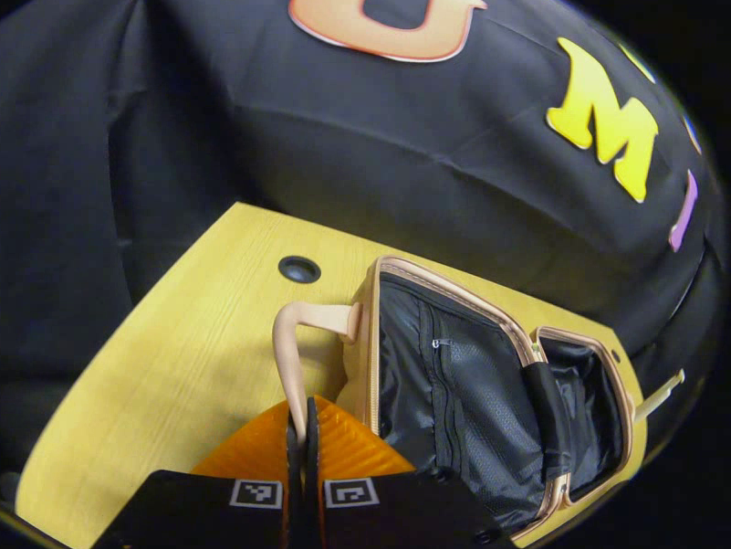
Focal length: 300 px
relative depth the surface at 132,230 wrt the wooden table at pixel 180,375 = 21 centimetres
farther from viewpoint the surface at 267,75 vs the small beige suitcase at pixel 454,385 = the surface at 267,75
distance camera to the surface at 474,252 = 47 centimetres
the surface at 485,353 depth from viewpoint = 25 centimetres
shallower of the surface at 483,455 and the surface at 487,217 = the surface at 483,455
the surface at 379,205 distance to camera = 41 centimetres
